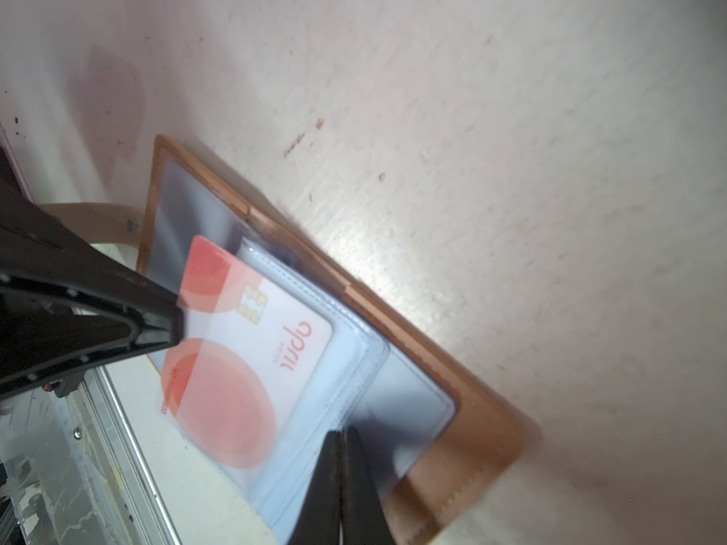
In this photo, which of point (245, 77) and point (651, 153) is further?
point (245, 77)

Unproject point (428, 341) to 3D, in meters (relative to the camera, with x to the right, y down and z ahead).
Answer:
(0.017, 0.018, 0.085)

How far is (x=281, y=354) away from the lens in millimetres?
95

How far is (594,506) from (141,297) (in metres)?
0.14

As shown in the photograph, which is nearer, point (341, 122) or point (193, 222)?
point (341, 122)

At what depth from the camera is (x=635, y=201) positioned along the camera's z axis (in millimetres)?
60

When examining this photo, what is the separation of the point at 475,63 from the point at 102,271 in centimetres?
12.2

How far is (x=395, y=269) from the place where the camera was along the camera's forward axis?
0.09 m

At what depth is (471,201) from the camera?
73 mm

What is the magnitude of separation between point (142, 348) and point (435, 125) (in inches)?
4.59

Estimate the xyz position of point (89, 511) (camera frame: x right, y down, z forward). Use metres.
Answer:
(-0.245, 0.200, 0.255)

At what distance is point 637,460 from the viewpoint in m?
0.07

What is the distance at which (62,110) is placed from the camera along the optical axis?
0.558 feet

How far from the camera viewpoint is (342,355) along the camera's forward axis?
0.09m

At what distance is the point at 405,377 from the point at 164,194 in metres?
0.12

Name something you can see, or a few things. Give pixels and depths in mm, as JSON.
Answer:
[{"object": "whitish card", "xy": [253, 359], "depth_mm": 99}]

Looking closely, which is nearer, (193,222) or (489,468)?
(489,468)

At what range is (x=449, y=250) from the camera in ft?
0.25
